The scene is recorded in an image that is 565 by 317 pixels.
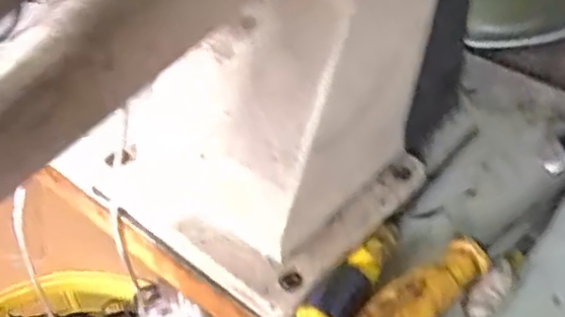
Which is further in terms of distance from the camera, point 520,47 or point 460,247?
point 520,47

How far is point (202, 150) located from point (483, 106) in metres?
0.27

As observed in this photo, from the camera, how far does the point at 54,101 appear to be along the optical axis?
12.64 inches

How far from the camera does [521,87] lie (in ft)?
2.07

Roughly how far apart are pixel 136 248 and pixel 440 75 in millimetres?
279

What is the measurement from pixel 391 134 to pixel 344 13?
0.466ft

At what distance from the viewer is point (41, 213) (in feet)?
3.12

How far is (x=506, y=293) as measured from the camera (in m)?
0.46

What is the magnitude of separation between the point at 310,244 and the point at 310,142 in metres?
0.08

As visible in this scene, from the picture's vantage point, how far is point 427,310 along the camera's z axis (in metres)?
0.42

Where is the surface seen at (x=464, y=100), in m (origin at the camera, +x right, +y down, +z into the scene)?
(0.157, -0.050, 0.605)

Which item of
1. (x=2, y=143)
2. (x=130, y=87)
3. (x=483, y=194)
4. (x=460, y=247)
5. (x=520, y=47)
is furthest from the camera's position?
(x=520, y=47)

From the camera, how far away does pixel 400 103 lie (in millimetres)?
498

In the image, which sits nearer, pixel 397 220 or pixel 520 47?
pixel 397 220

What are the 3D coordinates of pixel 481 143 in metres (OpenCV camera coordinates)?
(0.163, -0.013, 0.578)

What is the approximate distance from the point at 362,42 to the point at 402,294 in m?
0.15

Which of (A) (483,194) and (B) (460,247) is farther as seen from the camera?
(A) (483,194)

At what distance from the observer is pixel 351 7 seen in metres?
0.39

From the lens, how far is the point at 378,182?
519mm

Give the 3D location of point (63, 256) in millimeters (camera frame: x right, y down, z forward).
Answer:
(-323, 145, 1005)

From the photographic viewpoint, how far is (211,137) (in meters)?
0.47

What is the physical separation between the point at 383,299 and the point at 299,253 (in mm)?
66

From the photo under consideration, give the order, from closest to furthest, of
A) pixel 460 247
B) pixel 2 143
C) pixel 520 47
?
1. pixel 2 143
2. pixel 460 247
3. pixel 520 47
